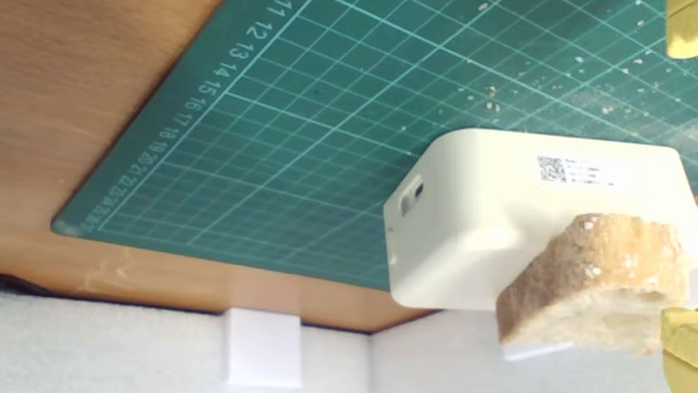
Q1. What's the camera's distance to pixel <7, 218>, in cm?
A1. 39.4 cm

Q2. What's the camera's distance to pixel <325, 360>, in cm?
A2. 64.3 cm

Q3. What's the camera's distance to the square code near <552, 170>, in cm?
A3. 32.1 cm

